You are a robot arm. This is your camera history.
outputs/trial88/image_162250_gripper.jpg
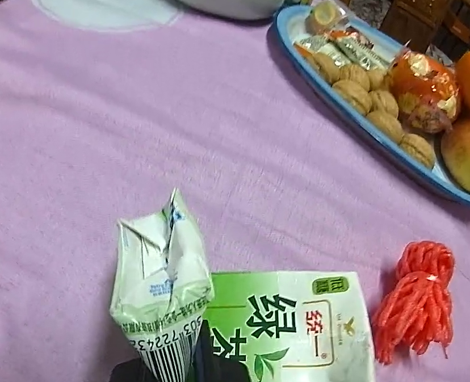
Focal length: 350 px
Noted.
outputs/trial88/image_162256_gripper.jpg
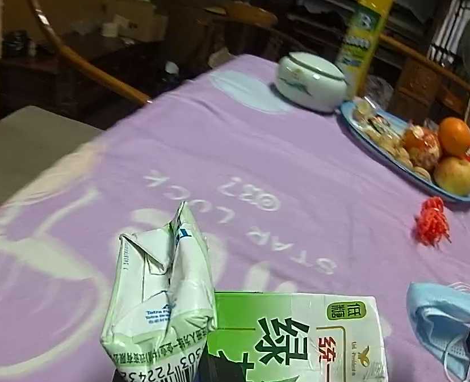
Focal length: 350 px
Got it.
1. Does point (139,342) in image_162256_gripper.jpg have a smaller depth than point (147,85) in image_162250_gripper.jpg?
yes
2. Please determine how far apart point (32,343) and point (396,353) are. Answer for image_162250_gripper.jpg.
roughly 18.3 centimeters
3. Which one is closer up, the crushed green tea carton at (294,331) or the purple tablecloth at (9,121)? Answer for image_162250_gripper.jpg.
the crushed green tea carton
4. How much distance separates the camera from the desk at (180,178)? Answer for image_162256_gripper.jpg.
roughly 33.8 centimeters
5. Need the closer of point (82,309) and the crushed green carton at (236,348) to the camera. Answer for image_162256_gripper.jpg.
the crushed green carton at (236,348)
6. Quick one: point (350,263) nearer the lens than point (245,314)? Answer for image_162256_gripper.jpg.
no
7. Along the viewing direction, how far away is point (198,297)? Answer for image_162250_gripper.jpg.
roughly 8.1 centimeters
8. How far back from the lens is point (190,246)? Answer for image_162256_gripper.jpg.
roughly 8.9 centimeters
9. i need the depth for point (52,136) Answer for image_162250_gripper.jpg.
roughly 17.6 centimeters
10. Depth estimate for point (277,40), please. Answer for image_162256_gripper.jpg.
roughly 210.8 centimeters
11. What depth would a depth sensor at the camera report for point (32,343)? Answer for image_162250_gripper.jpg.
roughly 11.1 centimeters
